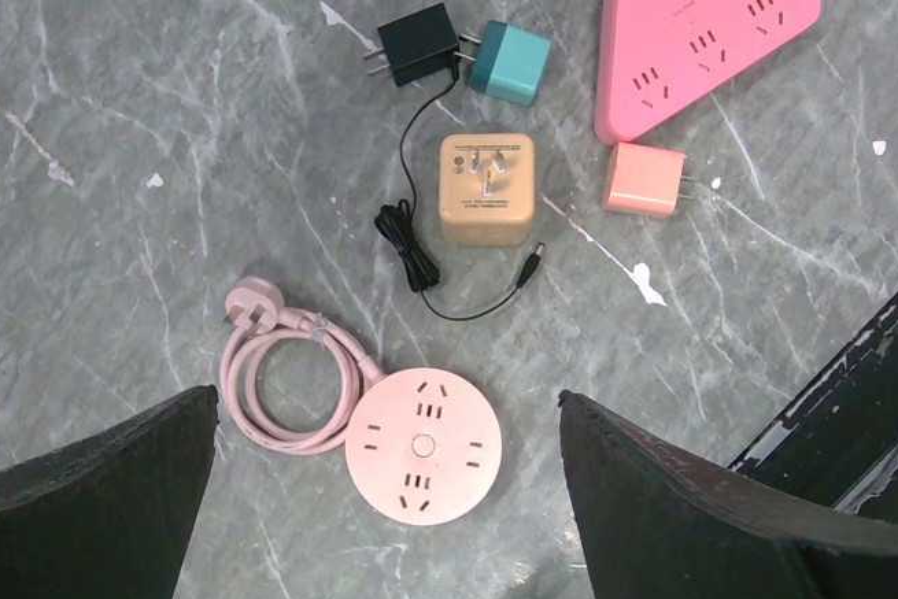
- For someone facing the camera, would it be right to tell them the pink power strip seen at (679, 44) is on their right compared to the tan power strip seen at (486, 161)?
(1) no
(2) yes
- (1) no
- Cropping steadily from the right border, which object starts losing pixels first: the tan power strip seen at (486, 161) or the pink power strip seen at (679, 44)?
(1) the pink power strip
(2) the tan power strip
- (1) the pink power strip
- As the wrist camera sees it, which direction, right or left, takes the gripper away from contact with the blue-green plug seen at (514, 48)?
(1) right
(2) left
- (2) left
